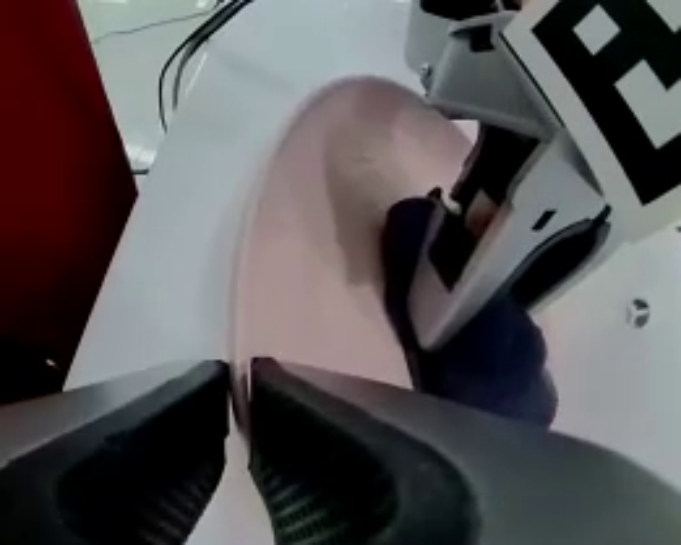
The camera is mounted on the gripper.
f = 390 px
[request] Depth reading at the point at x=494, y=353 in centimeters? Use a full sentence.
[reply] The range from the camera to the point at x=494, y=353 is 18.0 cm.
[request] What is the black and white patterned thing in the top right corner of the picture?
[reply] It is a square-patterned fiducial marker, the kind used for visual tracking.
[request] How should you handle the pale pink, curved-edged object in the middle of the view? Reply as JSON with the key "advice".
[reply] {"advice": "Grip it gently by its rim and keep it level as you move it."}
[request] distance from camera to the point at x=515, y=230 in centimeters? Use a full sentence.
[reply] The picture puts the point at x=515, y=230 at a depth of 12.7 cm.
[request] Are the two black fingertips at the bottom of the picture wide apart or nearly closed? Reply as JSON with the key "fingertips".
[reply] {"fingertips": "nearly closed"}
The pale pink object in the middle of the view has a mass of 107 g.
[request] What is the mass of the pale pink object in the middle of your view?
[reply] 107 g
